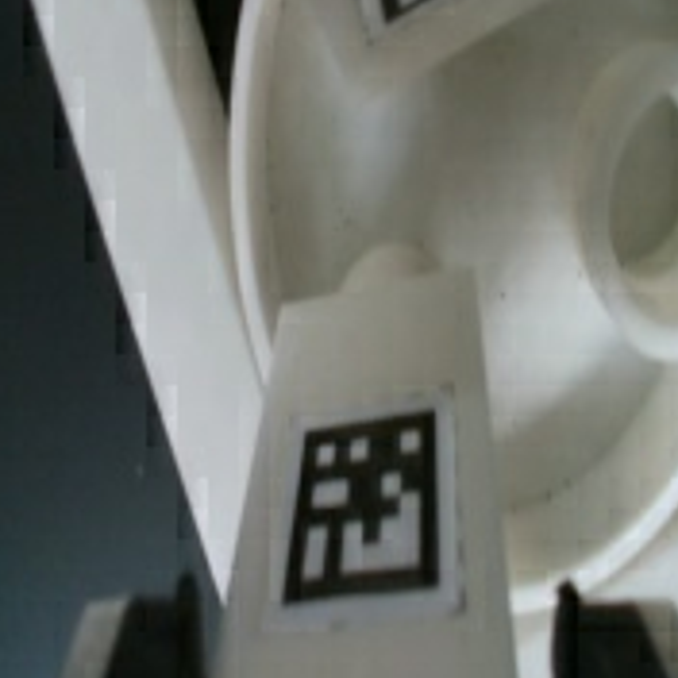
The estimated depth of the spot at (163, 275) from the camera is 12.3 cm.
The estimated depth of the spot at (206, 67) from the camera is 13.9 cm.
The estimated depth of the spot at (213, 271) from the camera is 12.2 cm.
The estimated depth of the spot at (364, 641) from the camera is 7.3 cm.
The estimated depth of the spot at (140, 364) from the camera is 15.8 cm.
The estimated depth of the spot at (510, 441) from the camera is 14.2 cm.
